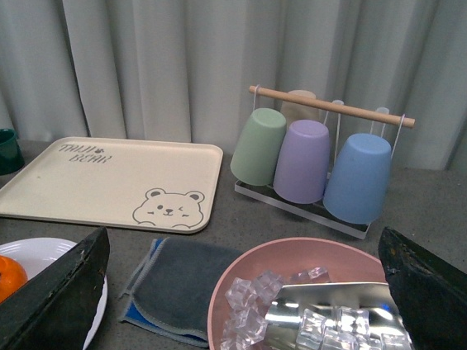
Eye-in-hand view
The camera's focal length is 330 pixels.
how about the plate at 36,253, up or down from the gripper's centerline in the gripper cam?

Down.

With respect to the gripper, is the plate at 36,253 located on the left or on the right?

Left.

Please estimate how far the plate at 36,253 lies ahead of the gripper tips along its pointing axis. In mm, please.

Roughly 236 millimeters.

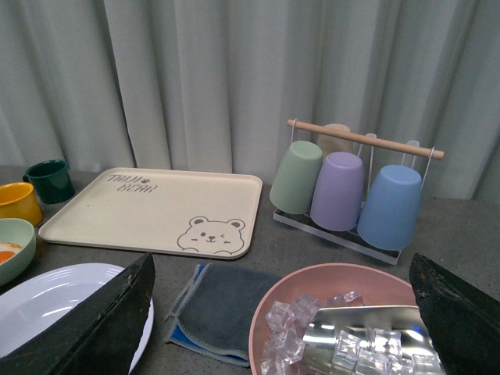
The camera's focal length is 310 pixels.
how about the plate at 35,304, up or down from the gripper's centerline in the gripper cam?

Down.

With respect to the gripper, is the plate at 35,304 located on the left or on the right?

Left.

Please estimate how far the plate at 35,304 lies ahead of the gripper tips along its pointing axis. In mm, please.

Roughly 195 millimeters.

